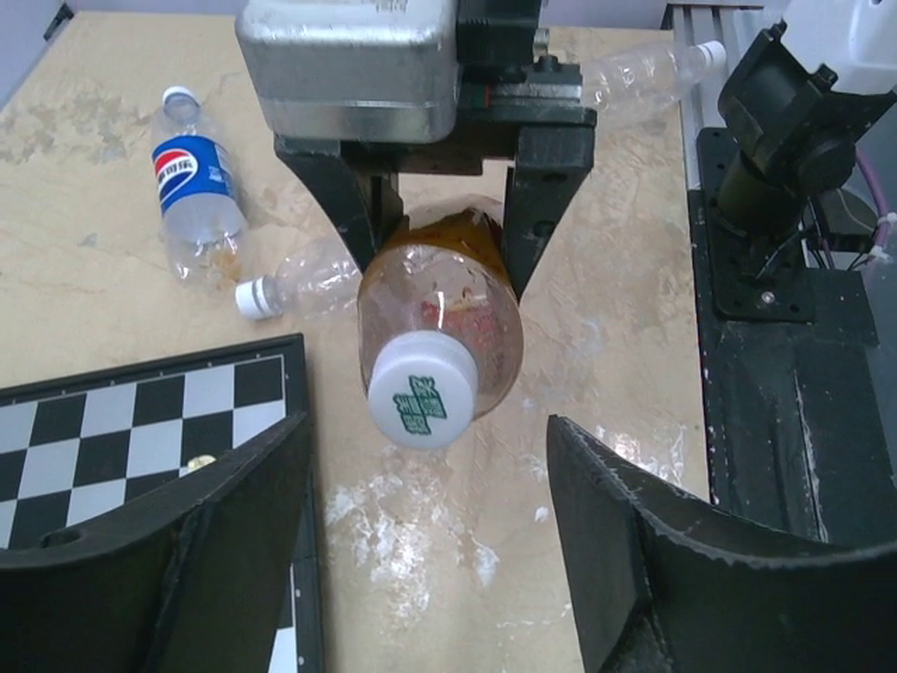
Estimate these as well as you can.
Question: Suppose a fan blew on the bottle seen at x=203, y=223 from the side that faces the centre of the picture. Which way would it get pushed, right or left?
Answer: left

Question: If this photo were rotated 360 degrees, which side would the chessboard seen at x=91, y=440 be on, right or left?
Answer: left

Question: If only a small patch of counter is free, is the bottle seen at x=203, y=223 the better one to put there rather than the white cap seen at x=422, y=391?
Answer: no

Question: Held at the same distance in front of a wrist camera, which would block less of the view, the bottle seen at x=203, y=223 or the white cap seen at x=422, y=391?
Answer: the white cap

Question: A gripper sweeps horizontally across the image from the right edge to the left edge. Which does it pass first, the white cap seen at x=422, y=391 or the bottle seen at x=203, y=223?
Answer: the white cap

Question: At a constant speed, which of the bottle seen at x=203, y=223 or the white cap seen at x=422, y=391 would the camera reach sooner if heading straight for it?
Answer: the white cap

